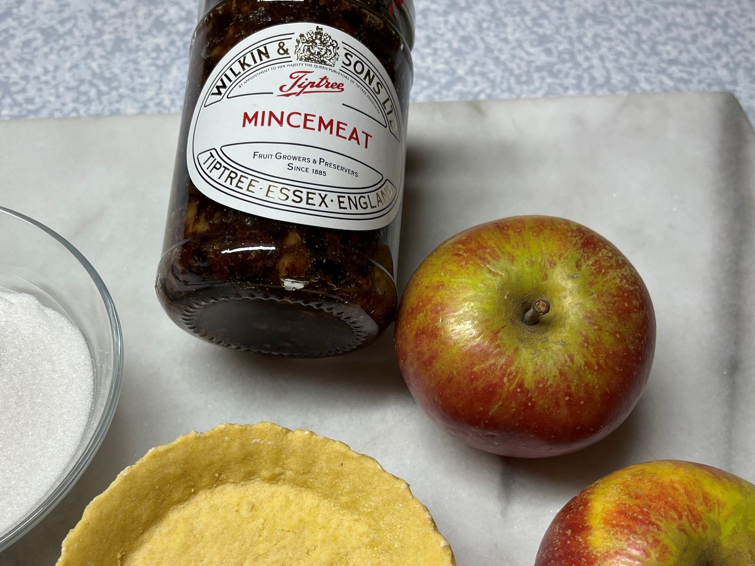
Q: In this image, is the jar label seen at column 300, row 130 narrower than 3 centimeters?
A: nope
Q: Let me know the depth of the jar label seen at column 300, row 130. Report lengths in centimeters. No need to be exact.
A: 31
